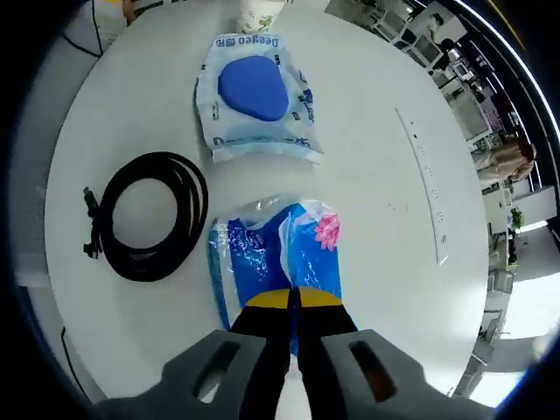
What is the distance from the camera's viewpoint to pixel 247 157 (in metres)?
0.161

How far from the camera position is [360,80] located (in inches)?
10.16

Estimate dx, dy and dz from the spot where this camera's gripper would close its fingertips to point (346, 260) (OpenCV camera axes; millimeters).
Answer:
(46, 0, 44)

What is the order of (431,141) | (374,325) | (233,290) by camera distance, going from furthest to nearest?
(431,141), (374,325), (233,290)

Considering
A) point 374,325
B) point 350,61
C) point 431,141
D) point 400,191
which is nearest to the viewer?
point 374,325

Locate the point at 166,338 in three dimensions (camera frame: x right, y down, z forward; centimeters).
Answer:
(-10.5, 11.5, 10.1)

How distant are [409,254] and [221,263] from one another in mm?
226

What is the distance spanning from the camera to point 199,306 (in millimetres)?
120

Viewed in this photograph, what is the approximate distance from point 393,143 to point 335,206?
16.0cm

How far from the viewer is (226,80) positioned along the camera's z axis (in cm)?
15.9

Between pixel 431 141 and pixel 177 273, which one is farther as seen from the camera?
pixel 431 141

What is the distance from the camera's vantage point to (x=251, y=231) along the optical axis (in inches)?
4.83

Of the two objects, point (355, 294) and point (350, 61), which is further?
point (350, 61)

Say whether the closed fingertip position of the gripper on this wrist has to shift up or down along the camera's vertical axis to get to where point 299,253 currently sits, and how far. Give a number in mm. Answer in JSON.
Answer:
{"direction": "up", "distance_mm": 23}

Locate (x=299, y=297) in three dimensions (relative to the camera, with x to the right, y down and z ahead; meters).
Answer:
(0.006, 0.052, 0.094)

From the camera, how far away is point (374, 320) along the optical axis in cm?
16.8

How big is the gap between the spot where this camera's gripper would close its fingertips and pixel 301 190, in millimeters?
81

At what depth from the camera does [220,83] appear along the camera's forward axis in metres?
0.157

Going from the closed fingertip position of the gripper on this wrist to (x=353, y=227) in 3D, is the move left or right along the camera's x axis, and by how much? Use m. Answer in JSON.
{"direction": "right", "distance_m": 0.054}

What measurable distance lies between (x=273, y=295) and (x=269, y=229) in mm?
44

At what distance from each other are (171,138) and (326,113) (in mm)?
177

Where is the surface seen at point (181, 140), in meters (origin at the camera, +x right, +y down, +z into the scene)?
(-0.099, -0.059, 0.143)

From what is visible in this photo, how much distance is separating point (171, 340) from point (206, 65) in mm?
287

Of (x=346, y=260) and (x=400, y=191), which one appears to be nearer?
(x=346, y=260)

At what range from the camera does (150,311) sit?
4.03 inches

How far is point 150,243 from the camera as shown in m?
0.117

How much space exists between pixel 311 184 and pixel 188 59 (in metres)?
0.232
